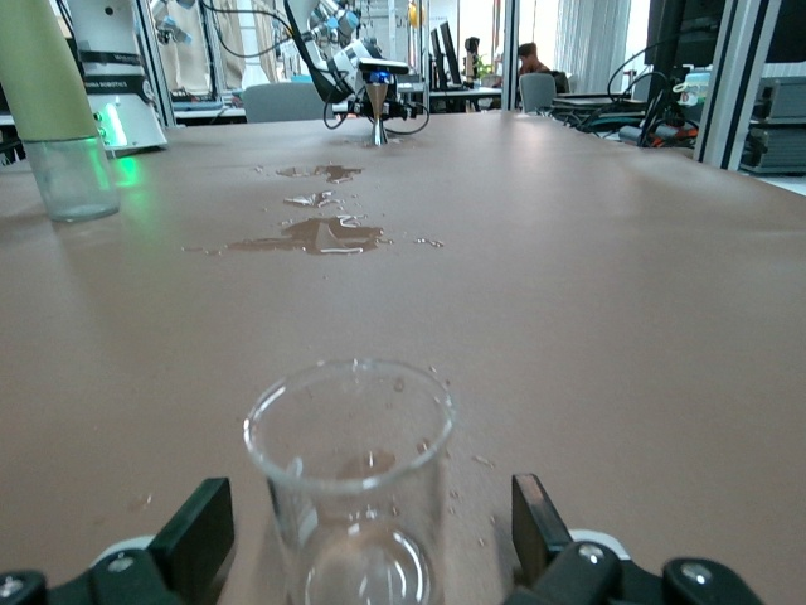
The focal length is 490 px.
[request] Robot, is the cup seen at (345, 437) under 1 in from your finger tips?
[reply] no
